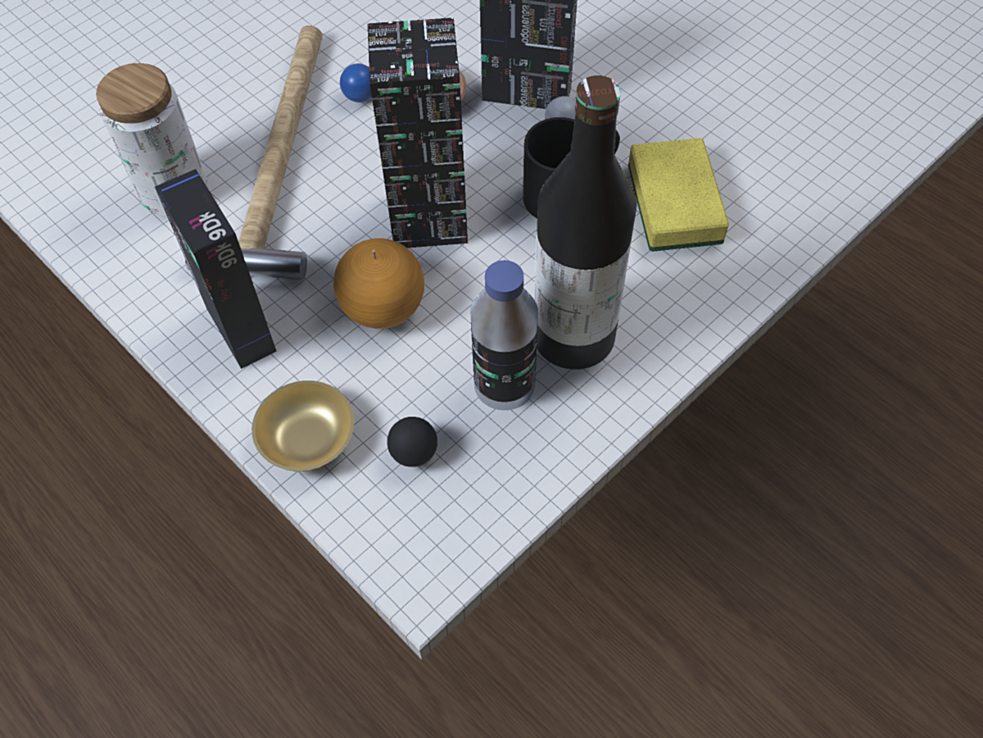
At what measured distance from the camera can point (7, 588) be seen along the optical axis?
161.2cm

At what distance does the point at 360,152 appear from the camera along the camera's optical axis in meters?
1.09

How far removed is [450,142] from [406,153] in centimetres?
3.9

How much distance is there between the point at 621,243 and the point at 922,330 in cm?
120.8

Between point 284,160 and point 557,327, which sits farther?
point 284,160

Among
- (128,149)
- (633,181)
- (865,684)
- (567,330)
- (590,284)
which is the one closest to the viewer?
(590,284)

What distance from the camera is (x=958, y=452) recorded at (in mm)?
1712

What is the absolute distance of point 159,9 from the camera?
1.21m

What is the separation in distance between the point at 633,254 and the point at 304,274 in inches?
12.43

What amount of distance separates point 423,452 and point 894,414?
1.13 meters

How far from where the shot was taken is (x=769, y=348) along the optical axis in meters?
1.82

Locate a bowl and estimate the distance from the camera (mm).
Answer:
[302,425], 923 mm

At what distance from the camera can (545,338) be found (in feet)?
3.06

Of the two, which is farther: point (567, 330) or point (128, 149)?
point (128, 149)

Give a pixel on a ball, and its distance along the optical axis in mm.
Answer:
[412, 441], 873 mm

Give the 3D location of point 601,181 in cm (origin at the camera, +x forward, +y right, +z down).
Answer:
(76.7, 8.0, -13.6)

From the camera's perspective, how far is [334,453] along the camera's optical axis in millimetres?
896

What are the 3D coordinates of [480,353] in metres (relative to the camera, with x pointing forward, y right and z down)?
(0.867, -0.009, -0.013)

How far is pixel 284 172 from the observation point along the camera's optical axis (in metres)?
1.06
